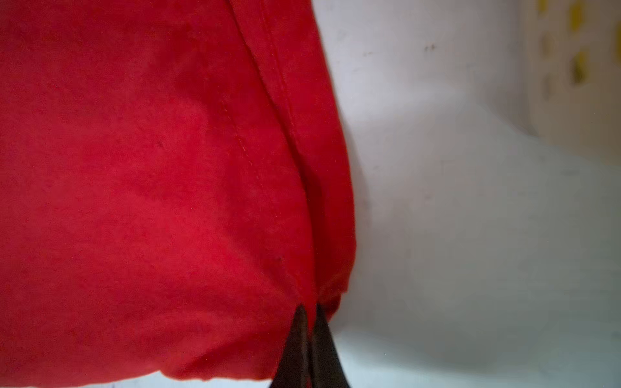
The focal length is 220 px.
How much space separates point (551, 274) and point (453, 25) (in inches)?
3.79

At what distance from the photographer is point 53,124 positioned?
0.107 m

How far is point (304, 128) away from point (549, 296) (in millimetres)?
113

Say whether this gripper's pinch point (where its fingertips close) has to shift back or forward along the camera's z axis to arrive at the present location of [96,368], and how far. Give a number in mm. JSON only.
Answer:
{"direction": "forward", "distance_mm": 27}

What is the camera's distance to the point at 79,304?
0.118 meters

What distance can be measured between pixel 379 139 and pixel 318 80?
0.116 ft

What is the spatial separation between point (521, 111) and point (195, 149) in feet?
0.429

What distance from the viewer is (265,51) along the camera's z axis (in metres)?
0.093

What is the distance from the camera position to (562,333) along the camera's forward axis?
0.270ft

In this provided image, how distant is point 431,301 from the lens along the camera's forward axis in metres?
0.093

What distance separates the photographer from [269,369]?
0.111 meters

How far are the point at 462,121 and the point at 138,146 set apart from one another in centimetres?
14.0

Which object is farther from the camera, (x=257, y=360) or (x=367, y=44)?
(x=257, y=360)

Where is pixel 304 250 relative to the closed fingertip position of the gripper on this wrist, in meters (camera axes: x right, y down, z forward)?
(-0.001, -0.025, 0.004)

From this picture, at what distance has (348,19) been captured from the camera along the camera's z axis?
92 mm

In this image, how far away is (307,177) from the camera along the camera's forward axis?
9.6cm

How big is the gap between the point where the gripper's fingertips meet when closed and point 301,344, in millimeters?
25

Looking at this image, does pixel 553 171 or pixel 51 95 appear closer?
pixel 553 171

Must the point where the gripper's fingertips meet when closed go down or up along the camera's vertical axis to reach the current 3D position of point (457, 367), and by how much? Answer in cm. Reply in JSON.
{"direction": "down", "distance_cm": 2.0}

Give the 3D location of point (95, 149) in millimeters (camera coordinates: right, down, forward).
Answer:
(-103, -19, 105)

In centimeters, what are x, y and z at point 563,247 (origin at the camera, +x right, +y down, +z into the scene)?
(9.4, 2.0, 8.1)

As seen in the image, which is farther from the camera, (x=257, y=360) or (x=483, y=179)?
(x=257, y=360)

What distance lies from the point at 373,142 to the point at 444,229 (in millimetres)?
44

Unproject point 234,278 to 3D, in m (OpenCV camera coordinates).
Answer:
(-0.036, 0.040, 0.105)

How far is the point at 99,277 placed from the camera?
115 millimetres
